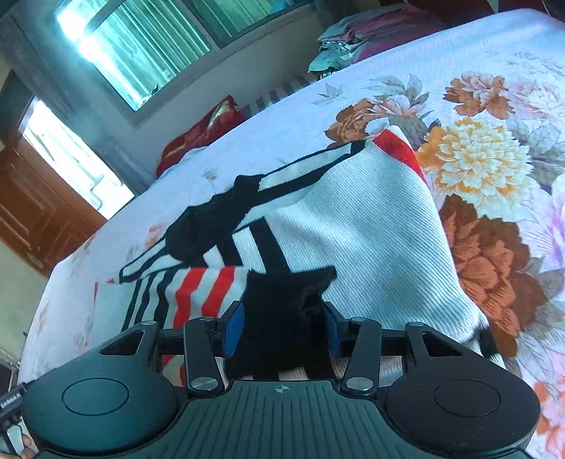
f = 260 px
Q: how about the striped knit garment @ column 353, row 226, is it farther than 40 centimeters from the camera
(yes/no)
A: No
